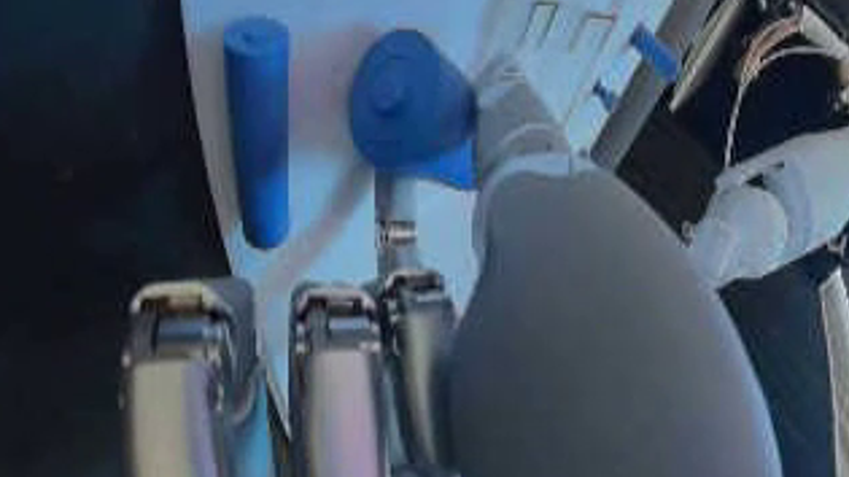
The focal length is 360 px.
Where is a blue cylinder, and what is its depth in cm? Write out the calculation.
Position in the image: (254, 128)
Edge pixels: (257, 17), (257, 246)
Size in pixels = 246 - 17 = 229 px
Physical size ~ 4.8 cm
Depth = focal length * physical size / size in pixels = 360 * 4.8 / 229 = 7.5 cm
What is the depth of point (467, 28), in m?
0.127
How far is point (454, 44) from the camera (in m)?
0.127
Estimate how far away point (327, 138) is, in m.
0.111
